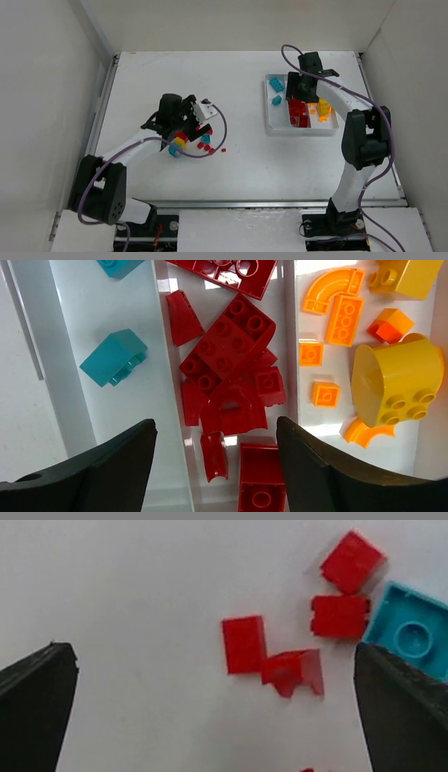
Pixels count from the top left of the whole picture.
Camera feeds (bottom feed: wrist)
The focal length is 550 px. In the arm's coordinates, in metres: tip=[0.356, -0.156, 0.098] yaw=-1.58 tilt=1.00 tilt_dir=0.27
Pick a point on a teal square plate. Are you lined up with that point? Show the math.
Teal square plate: at (420, 630)
Going straight down, the gripper lands at: (287, 646)
Error right in the image ≈ 0.050 m
Error up in the image ≈ 0.006 m
Image right, in the arm's axes = (cos(yaw), sin(yaw)) = (cos(-1.58), sin(-1.58)) = (-0.009, -1.000)
Image up, in the arm's axes = (-sin(yaw), cos(yaw)) = (1.000, -0.009)
Move = error right × image right + error up × image up = 0.050 × (-0.009, -1.000) + 0.006 × (1.000, -0.009) = (0.006, -0.050) m
Goal = tip + move = (0.356, -0.156) + (0.006, -0.050) = (0.362, -0.206) m
Length of the move = √(0.006² + (-0.050)²) = 0.050 m
Lined up (within 0.02 m)? 0.050 ≥ 0.02, so no
